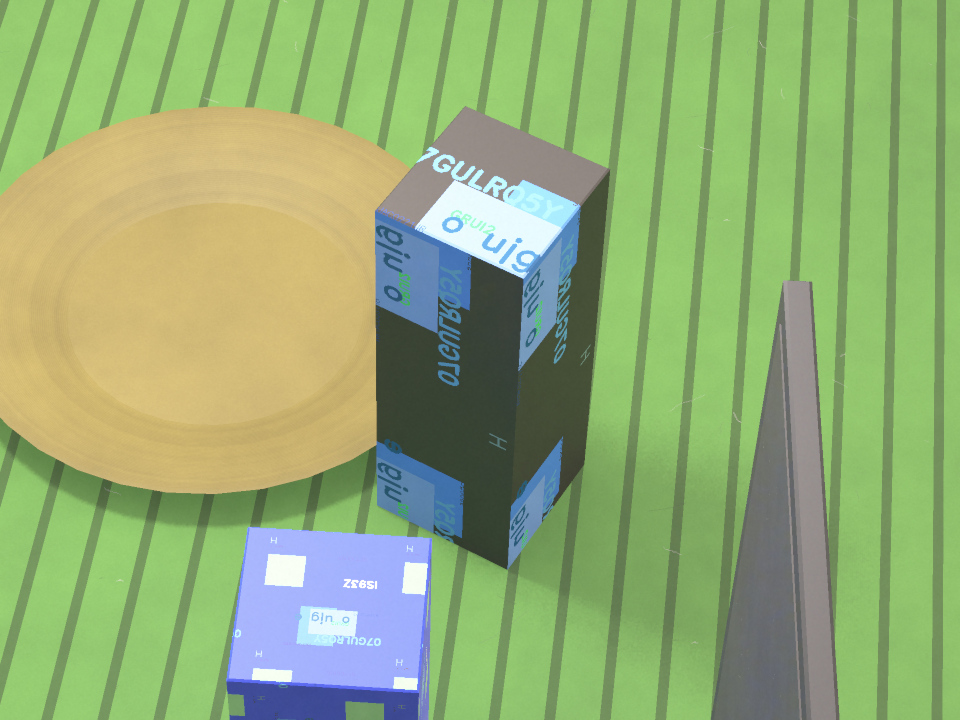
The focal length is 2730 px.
the plate located at (195,299) z-depth ... 1.33 m
the box located at (486,332) depth (from camera) ... 1.12 m
farther one between the spot at pixel (397,652) and the spot at pixel (903,185) ... The spot at pixel (903,185)
